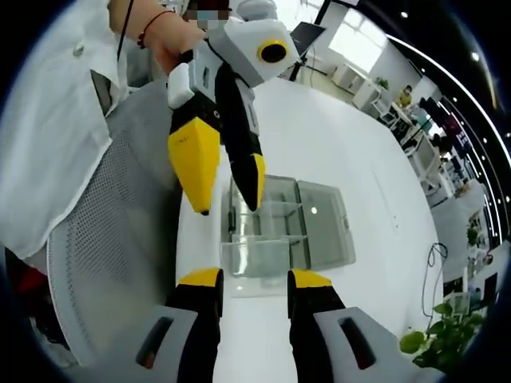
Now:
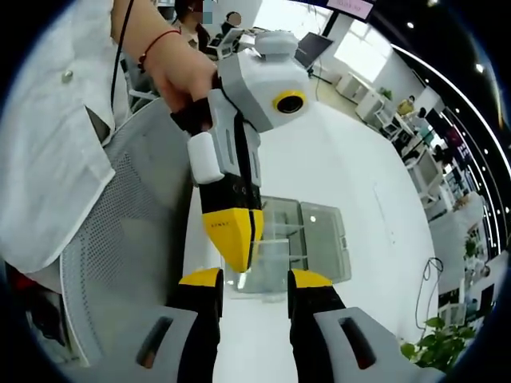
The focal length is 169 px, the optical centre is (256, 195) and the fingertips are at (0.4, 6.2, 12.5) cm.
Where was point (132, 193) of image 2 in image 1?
[127, 174]
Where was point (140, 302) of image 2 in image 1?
[134, 298]
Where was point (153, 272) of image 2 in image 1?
[147, 265]
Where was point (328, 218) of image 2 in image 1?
[328, 198]
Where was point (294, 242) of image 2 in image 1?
[292, 222]
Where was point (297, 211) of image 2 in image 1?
[294, 189]
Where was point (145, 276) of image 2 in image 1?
[139, 269]
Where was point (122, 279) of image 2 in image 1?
[114, 271]
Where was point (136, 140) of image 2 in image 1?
[134, 116]
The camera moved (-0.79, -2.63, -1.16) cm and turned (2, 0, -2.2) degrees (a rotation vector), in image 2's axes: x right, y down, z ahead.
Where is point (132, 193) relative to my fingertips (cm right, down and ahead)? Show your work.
Match in image 1: (127, 174)
Lens distortion: too large to triangulate
Estimated depth ≈ 18.4 cm
Right of the camera ≈ -16.6 cm
Down from the camera ≈ -0.3 cm
From the fingertips = (right, down, depth) - fingertips = (-16.6, -0.3, 18.4) - (0.4, 6.2, 12.5) = (-17.0, -6.5, 5.9) cm
Would the fingertips close on that exact spot? no
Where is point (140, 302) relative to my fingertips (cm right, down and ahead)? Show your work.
Match in image 1: (134, 298)
Lens distortion: too large to triangulate
Estimated depth ≈ 14.4 cm
Right of the camera ≈ -14.6 cm
Down from the camera ≈ 13.6 cm
From the fingertips = (right, down, depth) - fingertips = (-14.6, 13.6, 14.4) - (0.4, 6.2, 12.5) = (-15.0, 7.4, 1.9) cm
Would the fingertips close on that exact spot? no
